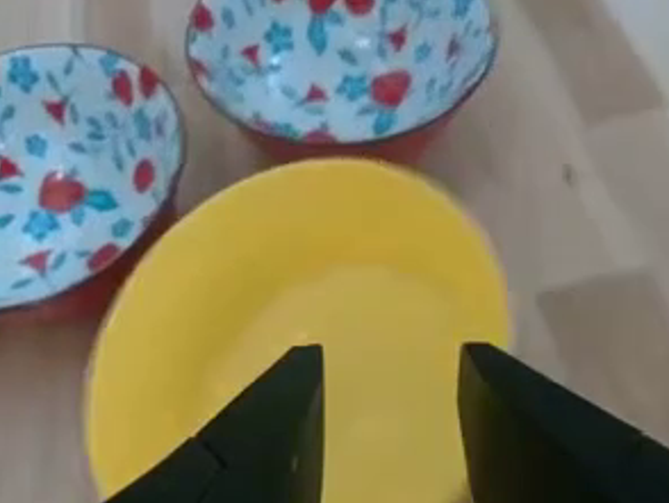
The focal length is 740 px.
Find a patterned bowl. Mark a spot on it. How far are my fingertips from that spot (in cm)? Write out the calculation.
Where the fingertips would meet: pixel (398, 382), depth ≈ 11.0 cm
Patterned bowl: pixel (342, 30), depth ≈ 33.6 cm
Ahead = object depth - fingertip depth = 33.6 - 11.0 = 22.6 cm
Right of the fingertips ≈ -0.5 cm
Down from the fingertips ≈ -12.0 cm
Straight-line distance = √(ahead² + right² + down²) = √(22.6² + (-0.5)² + (-12.0)²) = 25.6 cm
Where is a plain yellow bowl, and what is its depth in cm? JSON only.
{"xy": [328, 256], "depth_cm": 23.3}
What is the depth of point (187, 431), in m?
0.222
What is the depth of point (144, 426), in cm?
21.1
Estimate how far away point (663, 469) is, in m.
0.068
